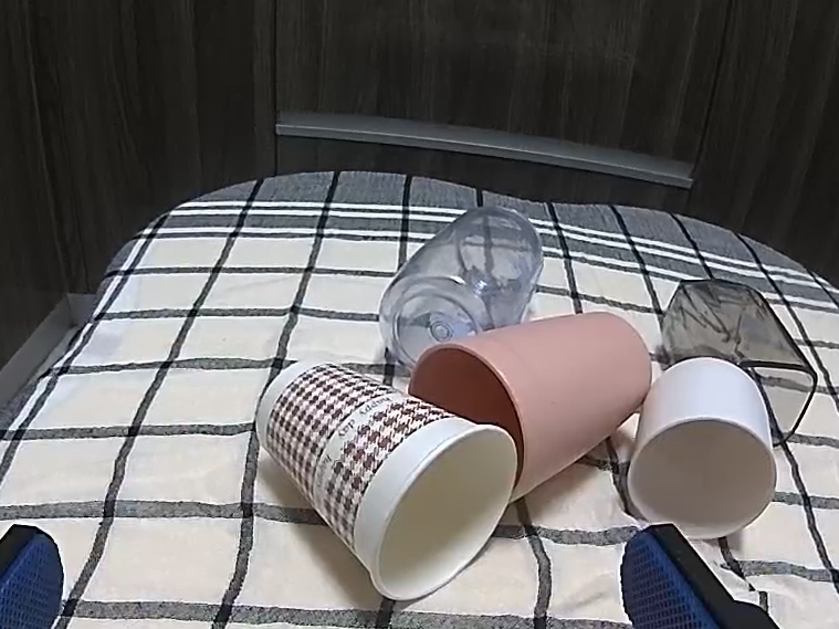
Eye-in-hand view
Drawing a vertical line through the pink cup at column 560, row 383, how many of the houndstooth paper cup at column 413, row 483 and the pink cup at column 560, row 383 lie strictly to its left in the picture: none or one?
A. none B. one
Answer: B.
If the pink cup at column 560, row 383 started tipping sideways toward the houndstooth paper cup at column 413, row 483, which side of the pink cup at column 560, row 383, left or right as the camera sees it, would need a brace?
A. left B. right
Answer: A.
Which half of the picture (right or left) would you mask so that the white cup at column 702, row 473 stays visible?
A. right B. left
Answer: B.
Reading the photo left to right like a line of English text, do you come to the white cup at column 702, row 473 after or before the photo's centre?
A. after B. before
Answer: A.
Which of the pink cup at column 560, row 383 or the houndstooth paper cup at column 413, row 483 survives longer if the picture is cropped upward from its bottom?
A. the pink cup B. the houndstooth paper cup
Answer: A.
